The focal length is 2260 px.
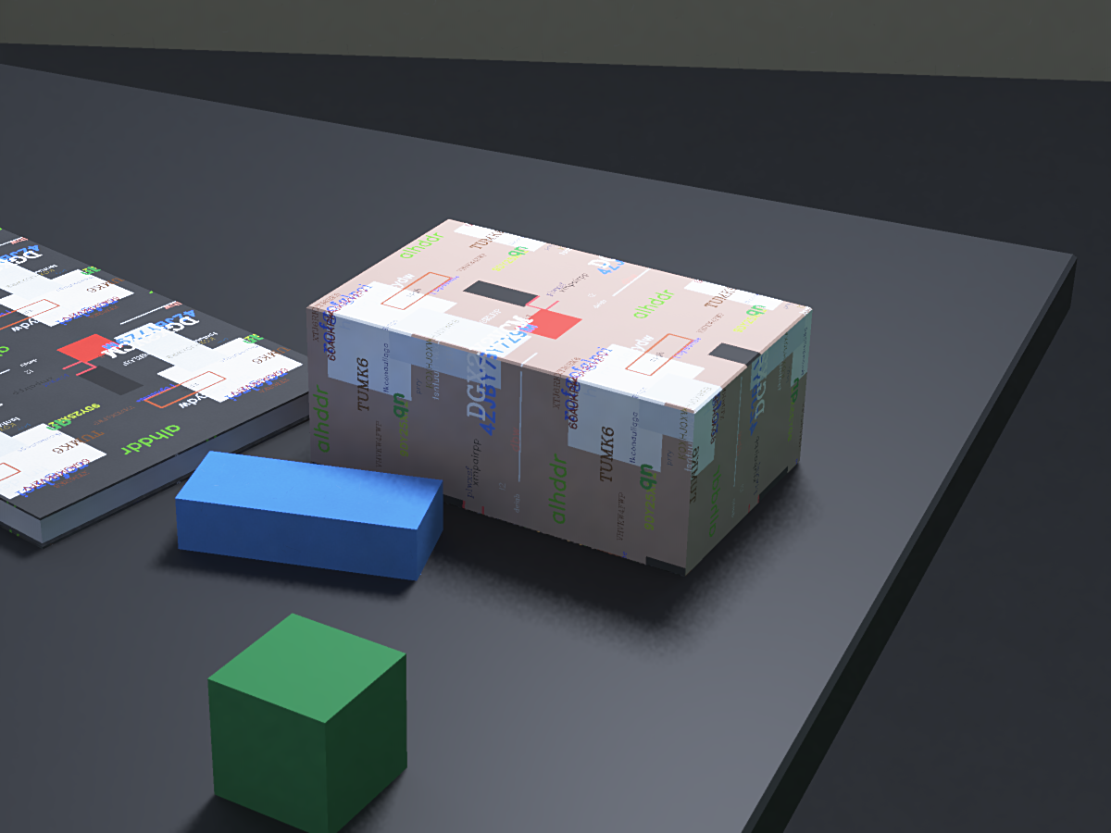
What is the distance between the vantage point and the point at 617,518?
802mm

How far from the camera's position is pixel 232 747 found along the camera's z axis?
66.8 cm

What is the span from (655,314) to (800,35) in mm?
3031

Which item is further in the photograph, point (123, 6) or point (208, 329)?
point (123, 6)

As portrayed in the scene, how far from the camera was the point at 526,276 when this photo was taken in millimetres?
863

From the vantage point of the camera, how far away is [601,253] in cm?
105.0

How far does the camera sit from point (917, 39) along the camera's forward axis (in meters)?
3.778

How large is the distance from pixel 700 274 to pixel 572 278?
0.588ft

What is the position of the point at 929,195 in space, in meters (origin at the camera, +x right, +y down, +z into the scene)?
(0.549, -0.325, 3.325)

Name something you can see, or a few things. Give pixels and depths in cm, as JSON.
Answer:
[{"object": "block", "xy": [310, 515], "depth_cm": 78.9}]

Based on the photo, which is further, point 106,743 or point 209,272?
point 209,272

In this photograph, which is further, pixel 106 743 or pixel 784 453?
pixel 784 453

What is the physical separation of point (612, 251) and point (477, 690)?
14.31 inches

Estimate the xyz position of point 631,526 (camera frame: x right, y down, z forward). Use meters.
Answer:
(0.027, 0.039, 0.800)

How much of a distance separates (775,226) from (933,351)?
0.476 ft

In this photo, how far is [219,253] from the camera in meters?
1.039

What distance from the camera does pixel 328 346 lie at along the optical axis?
0.837 m

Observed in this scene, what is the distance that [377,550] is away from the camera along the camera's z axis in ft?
2.589
